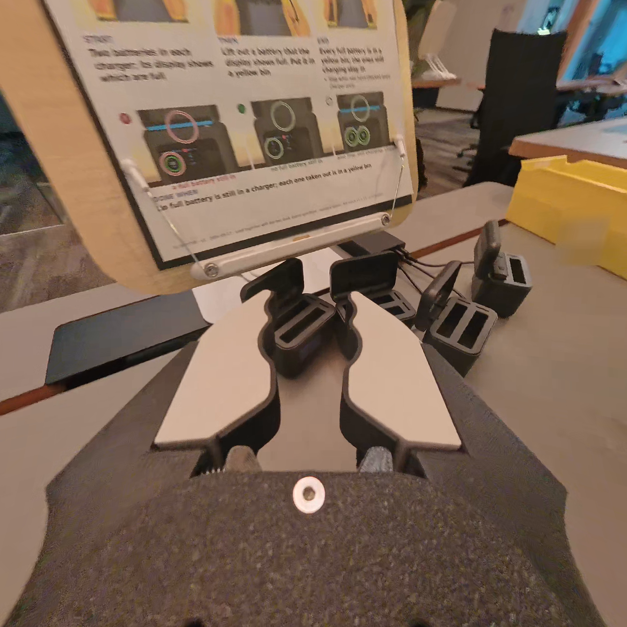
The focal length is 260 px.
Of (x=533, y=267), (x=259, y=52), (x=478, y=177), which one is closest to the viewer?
(x=259, y=52)

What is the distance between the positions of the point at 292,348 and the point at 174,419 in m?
0.168

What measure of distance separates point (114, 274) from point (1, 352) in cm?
22.4

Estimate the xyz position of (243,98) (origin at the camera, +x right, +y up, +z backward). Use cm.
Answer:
(-5.8, 17.8, -21.8)

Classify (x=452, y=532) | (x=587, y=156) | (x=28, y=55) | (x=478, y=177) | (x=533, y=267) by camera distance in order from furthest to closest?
(x=478, y=177)
(x=587, y=156)
(x=533, y=267)
(x=28, y=55)
(x=452, y=532)

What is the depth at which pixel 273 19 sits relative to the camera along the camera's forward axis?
0.704 ft

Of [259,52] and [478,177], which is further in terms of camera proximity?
[478,177]

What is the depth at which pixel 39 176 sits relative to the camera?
113.91 inches

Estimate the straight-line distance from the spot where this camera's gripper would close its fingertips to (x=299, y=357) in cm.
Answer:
11.9

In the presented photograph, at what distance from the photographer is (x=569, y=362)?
278 mm

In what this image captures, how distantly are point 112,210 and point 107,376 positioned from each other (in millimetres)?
185

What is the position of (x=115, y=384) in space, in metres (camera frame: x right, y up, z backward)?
(-0.198, -0.071, -0.263)

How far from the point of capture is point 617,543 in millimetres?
174

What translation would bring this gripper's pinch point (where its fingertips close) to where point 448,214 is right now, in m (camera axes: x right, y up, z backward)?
(0.284, 0.198, -0.407)

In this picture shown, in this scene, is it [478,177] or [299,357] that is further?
[478,177]

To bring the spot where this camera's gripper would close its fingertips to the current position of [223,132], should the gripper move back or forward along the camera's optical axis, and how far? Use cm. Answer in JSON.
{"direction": "forward", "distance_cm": 7.3}

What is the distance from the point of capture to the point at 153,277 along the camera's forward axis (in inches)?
8.55

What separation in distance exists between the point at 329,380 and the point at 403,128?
28.9cm

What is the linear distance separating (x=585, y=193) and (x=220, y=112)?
51.4 centimetres

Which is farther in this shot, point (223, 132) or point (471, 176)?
point (471, 176)

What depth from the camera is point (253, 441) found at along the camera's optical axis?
0.071m

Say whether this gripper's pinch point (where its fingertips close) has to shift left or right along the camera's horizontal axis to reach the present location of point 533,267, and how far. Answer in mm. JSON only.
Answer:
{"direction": "right", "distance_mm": 341}

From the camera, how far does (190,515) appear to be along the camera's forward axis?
1.81 inches

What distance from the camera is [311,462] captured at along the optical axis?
0.211 meters

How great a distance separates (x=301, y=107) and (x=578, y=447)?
377mm

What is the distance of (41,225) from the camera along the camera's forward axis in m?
2.048

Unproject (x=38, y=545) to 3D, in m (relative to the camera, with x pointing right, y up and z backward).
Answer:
(-0.183, -0.154, -0.175)
